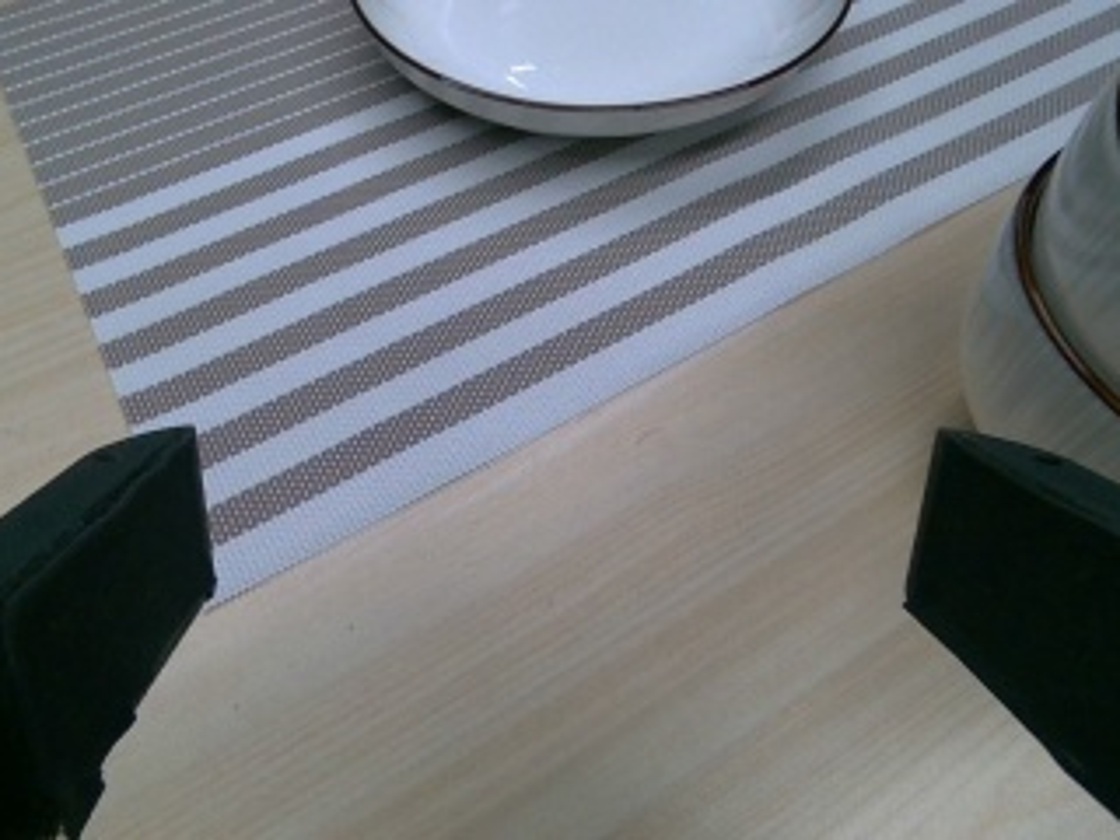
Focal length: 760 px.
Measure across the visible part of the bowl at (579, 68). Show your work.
Real size ~ 12.6 cm
Edges: (397, 68), (796, 68)
Size in pixels = 796 - 397 = 399 px
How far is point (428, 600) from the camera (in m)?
0.185
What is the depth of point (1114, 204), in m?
0.128
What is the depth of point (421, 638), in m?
0.181
